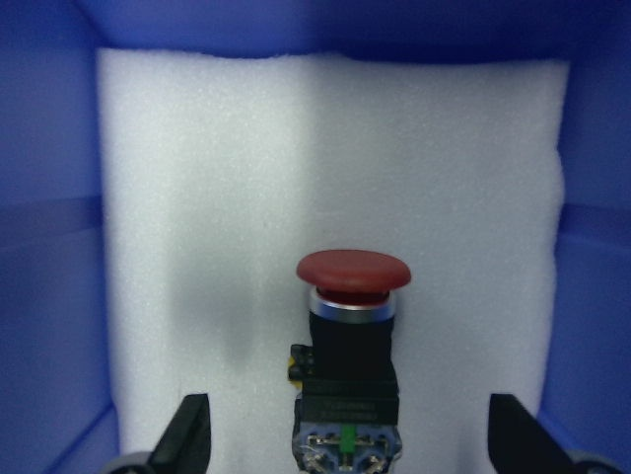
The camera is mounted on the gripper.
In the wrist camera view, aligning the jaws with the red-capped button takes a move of 0.2 cm left and 4.7 cm up.
